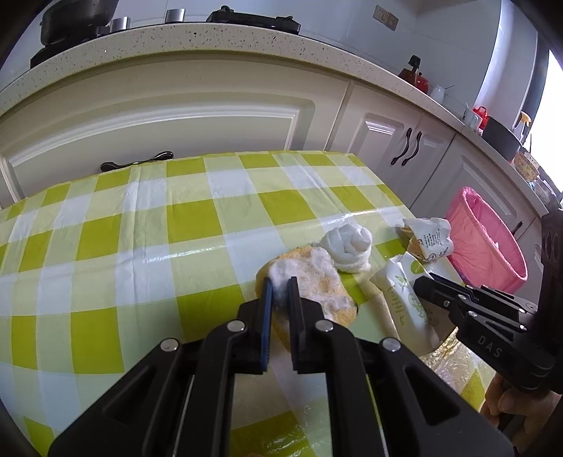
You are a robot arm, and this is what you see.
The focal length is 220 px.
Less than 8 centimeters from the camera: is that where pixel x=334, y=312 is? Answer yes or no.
no
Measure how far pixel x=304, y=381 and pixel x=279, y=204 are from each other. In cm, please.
19.5 centimeters
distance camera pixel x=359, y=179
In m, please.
0.357 meters
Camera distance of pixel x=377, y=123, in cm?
42.4 centimeters
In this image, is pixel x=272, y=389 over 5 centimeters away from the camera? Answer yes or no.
yes
